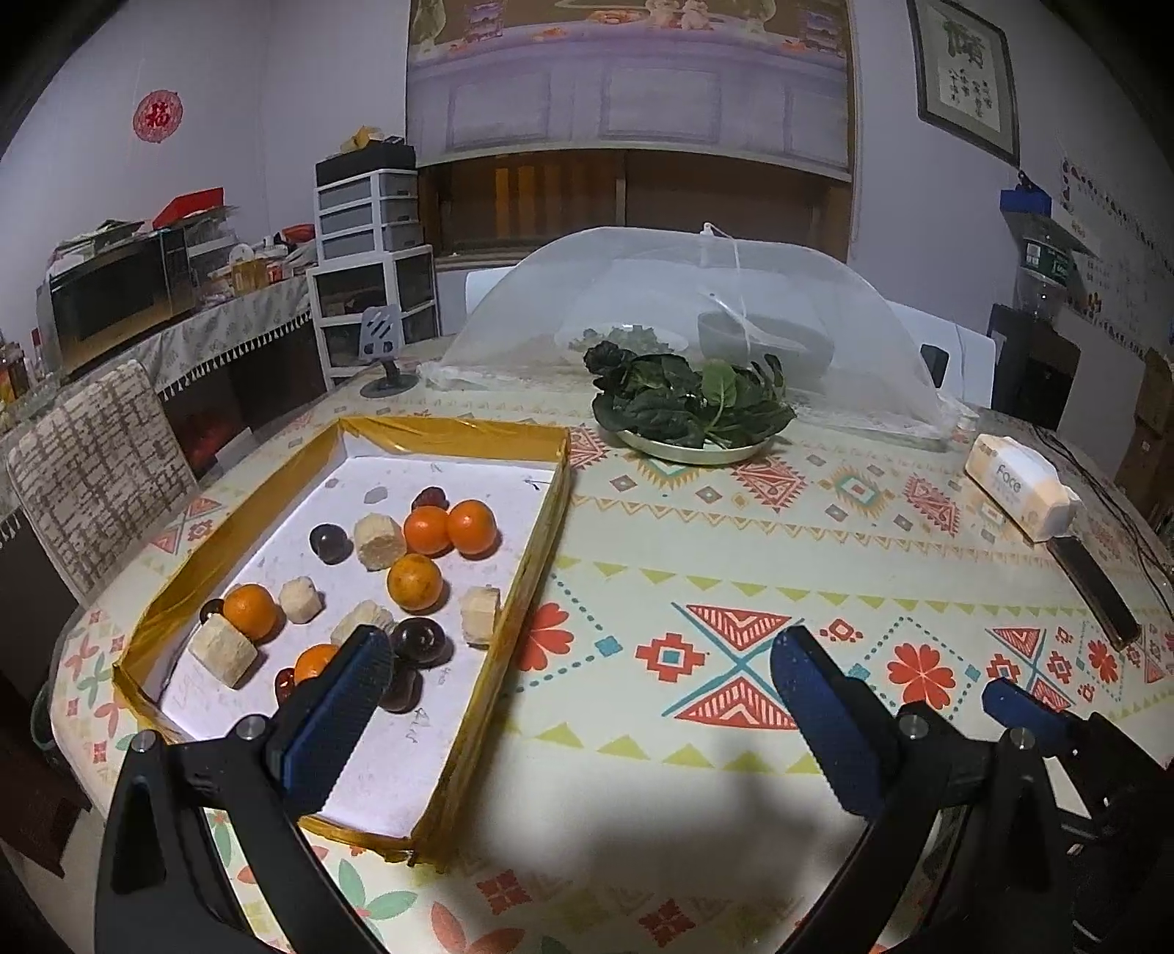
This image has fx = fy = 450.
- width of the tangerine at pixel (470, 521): 0.03 metres
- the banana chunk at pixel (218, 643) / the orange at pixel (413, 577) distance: 0.13 metres
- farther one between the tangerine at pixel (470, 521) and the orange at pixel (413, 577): the tangerine
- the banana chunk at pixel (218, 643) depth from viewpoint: 0.18 metres
